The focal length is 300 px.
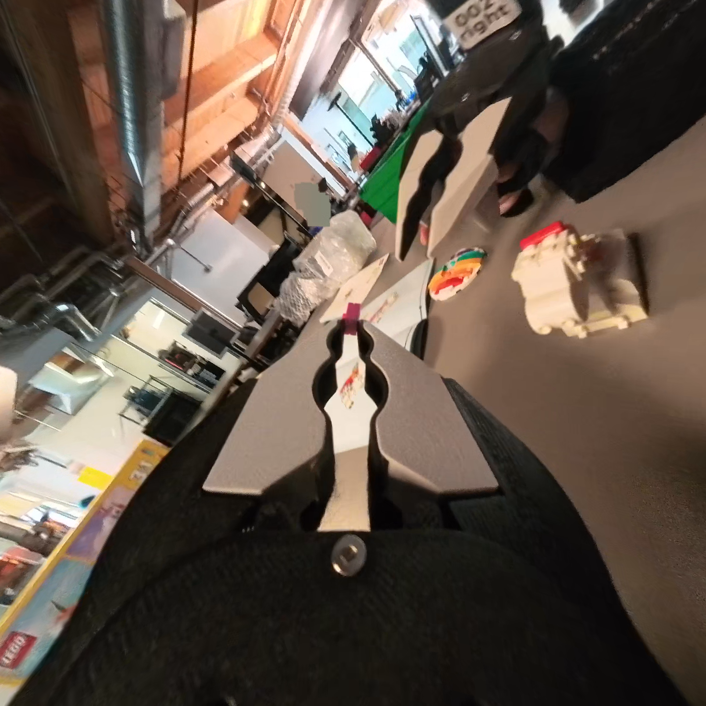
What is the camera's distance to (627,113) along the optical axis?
0.191 meters

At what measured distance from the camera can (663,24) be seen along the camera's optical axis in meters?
0.170

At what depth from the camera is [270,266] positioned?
211.8 cm

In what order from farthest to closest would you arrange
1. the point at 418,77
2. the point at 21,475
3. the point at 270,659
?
the point at 21,475, the point at 418,77, the point at 270,659

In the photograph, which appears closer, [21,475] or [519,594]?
[519,594]

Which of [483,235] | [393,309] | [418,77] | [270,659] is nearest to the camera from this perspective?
[270,659]

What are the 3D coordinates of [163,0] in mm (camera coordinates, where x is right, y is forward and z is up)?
(-1345, 2107, 2504)

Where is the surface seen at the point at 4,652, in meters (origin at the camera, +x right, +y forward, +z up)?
(-0.272, 0.231, -0.234)

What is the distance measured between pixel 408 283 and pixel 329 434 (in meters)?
0.328

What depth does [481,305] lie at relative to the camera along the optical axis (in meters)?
0.238

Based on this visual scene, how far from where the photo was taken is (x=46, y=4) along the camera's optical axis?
72.22 inches

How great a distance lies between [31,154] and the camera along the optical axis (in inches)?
120.29

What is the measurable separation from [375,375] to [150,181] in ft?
15.407

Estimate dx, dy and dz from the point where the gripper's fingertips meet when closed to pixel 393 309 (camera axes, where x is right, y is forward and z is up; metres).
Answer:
(0.048, 0.203, 0.037)

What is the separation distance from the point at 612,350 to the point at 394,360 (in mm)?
114

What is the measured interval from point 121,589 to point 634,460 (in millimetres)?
156

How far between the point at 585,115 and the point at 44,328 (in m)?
5.475

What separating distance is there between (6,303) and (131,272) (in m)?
1.601

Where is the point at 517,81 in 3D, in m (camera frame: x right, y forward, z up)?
(0.099, 0.178, 0.164)

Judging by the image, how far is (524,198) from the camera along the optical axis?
0.271m

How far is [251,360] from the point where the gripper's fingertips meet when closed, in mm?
2220

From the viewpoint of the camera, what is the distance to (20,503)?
444.3cm

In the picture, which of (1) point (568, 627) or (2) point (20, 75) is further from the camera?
(2) point (20, 75)

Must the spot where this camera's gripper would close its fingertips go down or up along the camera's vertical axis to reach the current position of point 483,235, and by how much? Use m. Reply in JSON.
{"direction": "up", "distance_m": 0.106}

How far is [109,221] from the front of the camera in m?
3.891

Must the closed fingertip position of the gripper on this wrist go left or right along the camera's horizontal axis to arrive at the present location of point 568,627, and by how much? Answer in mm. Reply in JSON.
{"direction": "right", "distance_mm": 31}

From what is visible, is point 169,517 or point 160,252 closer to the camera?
point 169,517
